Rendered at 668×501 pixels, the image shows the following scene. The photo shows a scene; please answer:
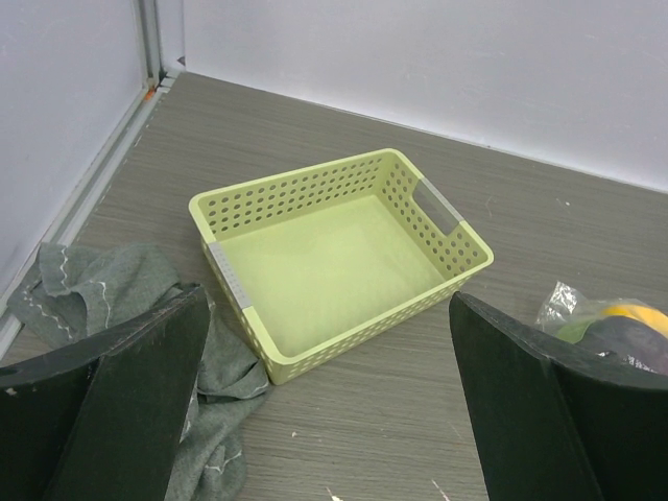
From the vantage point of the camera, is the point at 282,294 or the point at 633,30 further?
the point at 633,30

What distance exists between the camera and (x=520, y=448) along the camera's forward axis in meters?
0.093

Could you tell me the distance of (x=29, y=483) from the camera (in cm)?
6.6

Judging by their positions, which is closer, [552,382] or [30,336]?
[552,382]

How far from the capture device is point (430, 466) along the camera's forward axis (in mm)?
400

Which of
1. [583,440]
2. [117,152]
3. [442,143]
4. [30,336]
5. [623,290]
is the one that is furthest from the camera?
[442,143]

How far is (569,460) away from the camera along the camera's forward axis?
0.244 feet

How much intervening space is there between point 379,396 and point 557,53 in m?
0.612

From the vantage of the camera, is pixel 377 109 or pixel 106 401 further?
pixel 377 109

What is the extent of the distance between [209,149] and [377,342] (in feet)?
1.199

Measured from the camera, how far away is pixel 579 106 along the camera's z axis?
2.377 feet

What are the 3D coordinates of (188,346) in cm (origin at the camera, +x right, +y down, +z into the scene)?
(-4.6, 2.9, 12.8)

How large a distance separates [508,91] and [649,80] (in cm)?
22.7

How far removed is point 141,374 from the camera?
97 millimetres

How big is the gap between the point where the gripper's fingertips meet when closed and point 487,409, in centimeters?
6.4

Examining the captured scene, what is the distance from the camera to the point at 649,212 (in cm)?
76.5

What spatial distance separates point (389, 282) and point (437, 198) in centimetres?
12.2

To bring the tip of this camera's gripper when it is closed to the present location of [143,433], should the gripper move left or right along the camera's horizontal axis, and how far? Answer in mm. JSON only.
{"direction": "left", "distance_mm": 44}

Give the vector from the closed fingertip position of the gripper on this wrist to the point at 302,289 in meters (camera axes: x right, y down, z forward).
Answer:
(-0.036, 0.027, 0.336)

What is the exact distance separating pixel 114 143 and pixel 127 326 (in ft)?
1.871

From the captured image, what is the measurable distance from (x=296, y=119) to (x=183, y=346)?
24.27 inches

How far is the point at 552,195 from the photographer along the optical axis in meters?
0.724

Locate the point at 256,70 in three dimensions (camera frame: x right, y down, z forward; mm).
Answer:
(-136, -317, 710)

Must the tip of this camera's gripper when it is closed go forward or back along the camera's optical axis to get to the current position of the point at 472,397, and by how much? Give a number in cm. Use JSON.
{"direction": "back", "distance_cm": 2.4}

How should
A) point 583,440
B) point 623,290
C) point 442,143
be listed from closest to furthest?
point 583,440 → point 623,290 → point 442,143

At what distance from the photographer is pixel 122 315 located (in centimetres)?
35.7

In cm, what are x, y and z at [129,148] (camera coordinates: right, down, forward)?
(-28.2, -14.3, 56.1)
